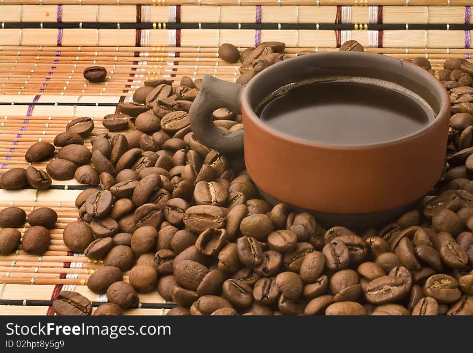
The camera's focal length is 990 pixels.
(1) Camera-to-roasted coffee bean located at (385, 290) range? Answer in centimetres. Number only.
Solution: 29.4
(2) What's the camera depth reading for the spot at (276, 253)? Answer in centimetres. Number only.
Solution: 30.8
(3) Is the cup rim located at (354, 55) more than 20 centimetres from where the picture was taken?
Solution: Yes
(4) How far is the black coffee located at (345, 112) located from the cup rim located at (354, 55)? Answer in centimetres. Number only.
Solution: 2.3
